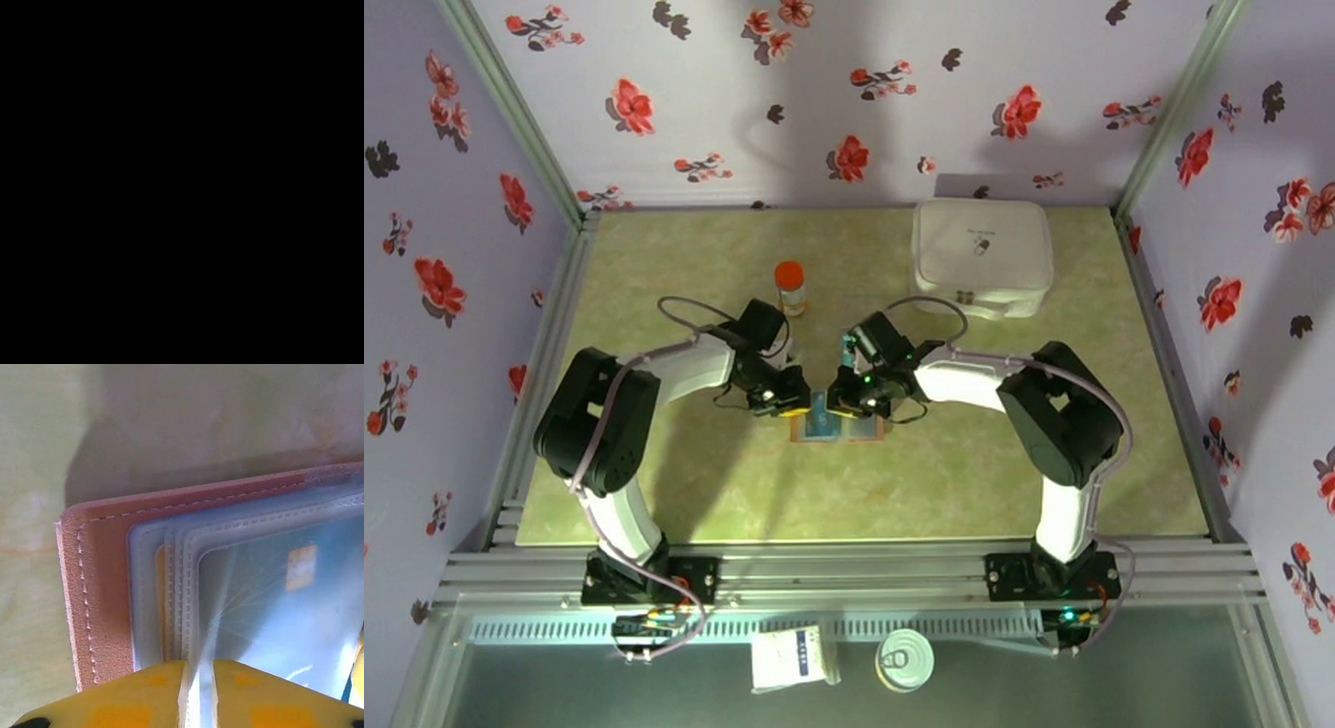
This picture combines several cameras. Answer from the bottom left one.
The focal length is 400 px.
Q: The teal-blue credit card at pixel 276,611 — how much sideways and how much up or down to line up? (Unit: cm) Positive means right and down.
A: +1.8, -0.9
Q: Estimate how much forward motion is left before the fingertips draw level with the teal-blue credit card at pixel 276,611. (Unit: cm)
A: 0.6
